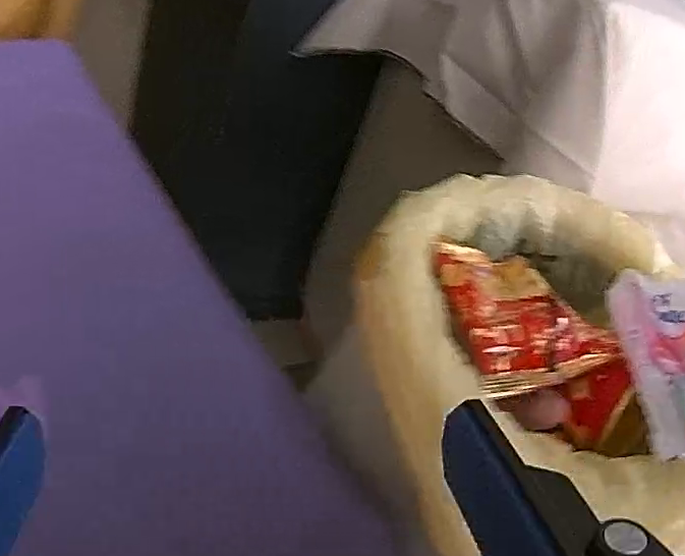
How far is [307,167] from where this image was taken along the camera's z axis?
766mm

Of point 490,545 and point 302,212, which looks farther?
point 302,212

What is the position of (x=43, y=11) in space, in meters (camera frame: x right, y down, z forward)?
(-0.288, -0.266, 0.527)

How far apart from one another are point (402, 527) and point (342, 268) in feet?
1.90

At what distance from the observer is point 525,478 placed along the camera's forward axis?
9.1cm

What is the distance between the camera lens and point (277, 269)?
88.1 cm

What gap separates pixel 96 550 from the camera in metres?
0.17

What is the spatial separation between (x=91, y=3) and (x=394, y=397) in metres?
1.81

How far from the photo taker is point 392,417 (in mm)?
240

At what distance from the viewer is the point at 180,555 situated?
0.18 m

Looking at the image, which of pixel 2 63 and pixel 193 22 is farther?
pixel 193 22

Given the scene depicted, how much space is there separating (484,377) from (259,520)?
4.25 inches

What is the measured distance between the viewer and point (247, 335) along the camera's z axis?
0.864 feet

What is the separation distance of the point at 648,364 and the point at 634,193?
1.320 feet

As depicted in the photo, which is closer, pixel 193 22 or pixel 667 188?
pixel 667 188

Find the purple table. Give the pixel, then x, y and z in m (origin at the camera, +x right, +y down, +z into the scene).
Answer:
(64, 240), at (-0.123, -0.016, 0.259)

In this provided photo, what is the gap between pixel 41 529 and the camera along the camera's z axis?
0.553 ft

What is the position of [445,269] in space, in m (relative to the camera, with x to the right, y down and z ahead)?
(0.049, -0.004, 0.293)
